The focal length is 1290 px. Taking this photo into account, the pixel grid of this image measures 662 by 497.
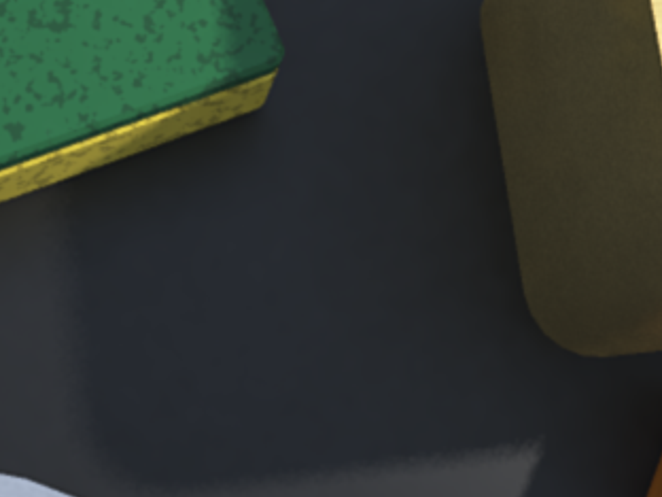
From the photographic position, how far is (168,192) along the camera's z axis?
0.257 m

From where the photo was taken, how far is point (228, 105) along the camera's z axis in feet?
0.825

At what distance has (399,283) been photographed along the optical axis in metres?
0.262

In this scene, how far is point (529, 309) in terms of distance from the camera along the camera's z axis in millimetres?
266

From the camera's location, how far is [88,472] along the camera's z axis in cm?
24.1

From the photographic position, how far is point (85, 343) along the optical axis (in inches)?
9.70

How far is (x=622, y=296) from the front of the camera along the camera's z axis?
228mm

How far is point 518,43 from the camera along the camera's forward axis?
258mm

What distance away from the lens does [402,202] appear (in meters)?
0.266
